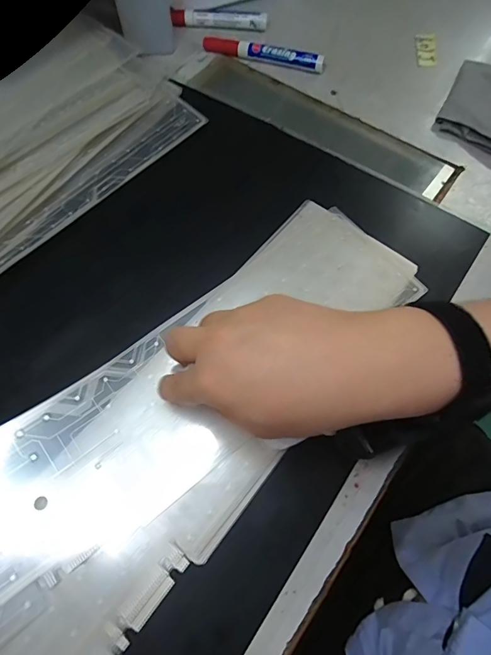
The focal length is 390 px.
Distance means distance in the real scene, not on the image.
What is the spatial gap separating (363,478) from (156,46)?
1.647 feet

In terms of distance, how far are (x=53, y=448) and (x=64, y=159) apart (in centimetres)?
24.5

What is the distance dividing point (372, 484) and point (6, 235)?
13.54 inches

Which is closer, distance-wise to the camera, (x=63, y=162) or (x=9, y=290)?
(x=9, y=290)

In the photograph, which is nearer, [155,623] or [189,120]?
[155,623]

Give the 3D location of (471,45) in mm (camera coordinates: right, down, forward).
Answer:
(361, -450, 622)

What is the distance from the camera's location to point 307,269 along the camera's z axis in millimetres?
333

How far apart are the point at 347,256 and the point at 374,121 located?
0.184 m

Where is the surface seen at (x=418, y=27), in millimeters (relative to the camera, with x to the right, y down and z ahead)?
(287, -499, 649)

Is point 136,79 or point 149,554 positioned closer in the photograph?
point 149,554

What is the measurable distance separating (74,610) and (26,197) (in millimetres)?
307

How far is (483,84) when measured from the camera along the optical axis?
0.425 meters

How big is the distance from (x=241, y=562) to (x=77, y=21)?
1.590ft

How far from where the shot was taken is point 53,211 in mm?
338

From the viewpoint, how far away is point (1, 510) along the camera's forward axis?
0.815ft

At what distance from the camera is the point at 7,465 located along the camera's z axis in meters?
0.259

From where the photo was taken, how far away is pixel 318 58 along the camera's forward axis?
433mm

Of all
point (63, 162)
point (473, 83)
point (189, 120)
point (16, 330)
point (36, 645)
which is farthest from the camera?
point (473, 83)

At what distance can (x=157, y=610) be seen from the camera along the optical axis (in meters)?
0.236

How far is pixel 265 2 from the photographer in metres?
0.515

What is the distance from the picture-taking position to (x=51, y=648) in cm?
22.6

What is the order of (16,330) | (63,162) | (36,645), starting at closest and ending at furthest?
1. (36,645)
2. (16,330)
3. (63,162)

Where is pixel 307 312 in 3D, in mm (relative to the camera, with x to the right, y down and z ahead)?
(34, -8, 215)
